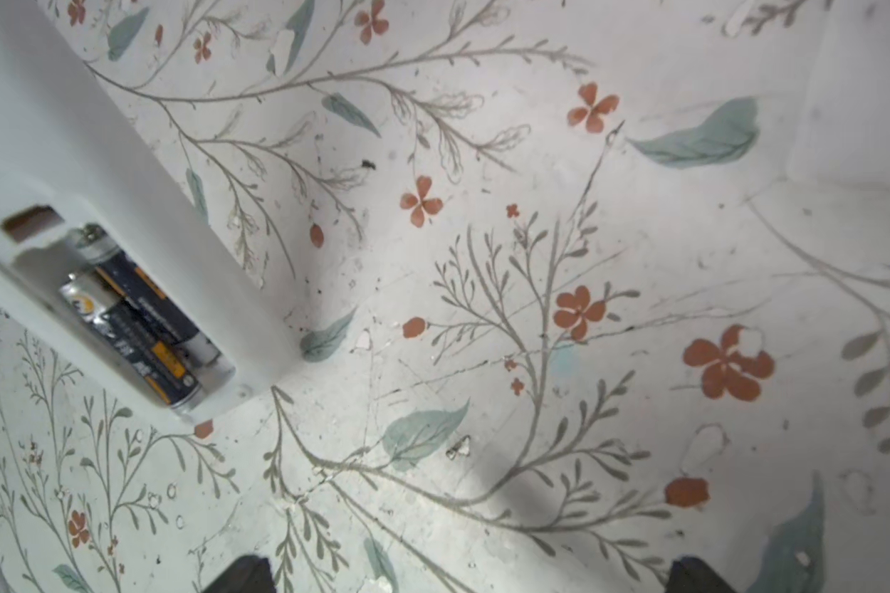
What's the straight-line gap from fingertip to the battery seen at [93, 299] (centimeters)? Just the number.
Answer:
10.8
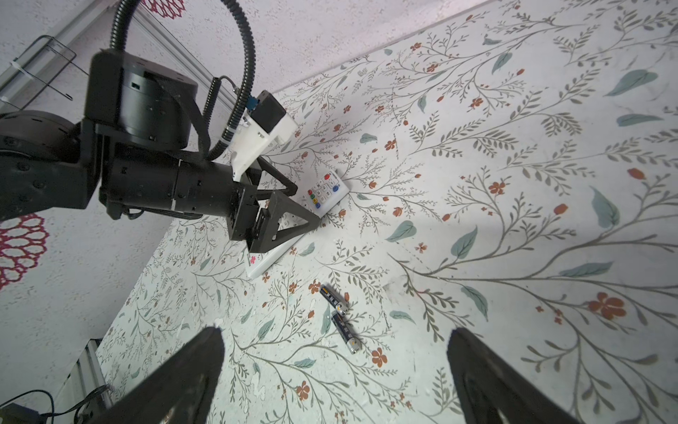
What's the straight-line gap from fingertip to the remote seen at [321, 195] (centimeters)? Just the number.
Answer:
26.6
